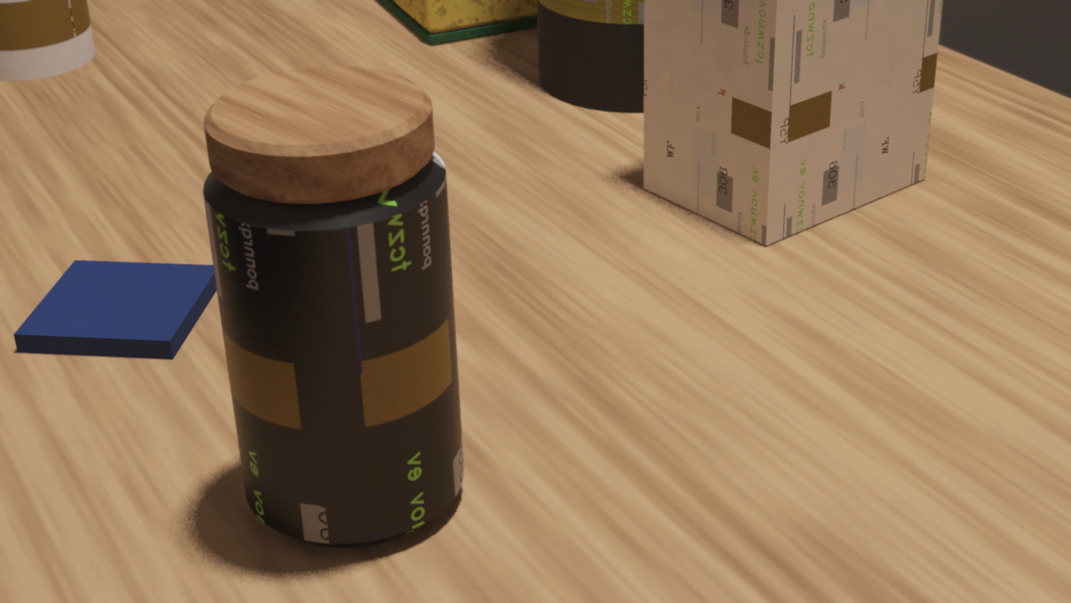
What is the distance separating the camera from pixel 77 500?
45.4cm

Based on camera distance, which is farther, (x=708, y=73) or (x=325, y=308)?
(x=708, y=73)

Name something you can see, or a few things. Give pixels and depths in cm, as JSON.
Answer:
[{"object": "tile", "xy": [118, 310], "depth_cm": 53.7}]

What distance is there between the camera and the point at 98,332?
0.524 m

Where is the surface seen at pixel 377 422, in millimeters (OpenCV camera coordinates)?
(-40, 30, 407)

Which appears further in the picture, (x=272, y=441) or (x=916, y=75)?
(x=916, y=75)

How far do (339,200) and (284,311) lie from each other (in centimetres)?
3.2

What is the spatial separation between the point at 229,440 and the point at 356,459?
8.2 centimetres

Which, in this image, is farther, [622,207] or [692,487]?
[622,207]

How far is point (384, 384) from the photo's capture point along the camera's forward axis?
0.403 m

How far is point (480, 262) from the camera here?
0.575 metres

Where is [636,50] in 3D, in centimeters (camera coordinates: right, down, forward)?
(4.3, -10.6, 68.1)

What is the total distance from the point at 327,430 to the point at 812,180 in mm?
245

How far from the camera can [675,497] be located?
17.60 inches

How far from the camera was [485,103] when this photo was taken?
0.709 m

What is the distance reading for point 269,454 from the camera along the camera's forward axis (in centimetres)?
41.6

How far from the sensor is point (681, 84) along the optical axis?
0.587 metres

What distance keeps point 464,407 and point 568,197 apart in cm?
15.3
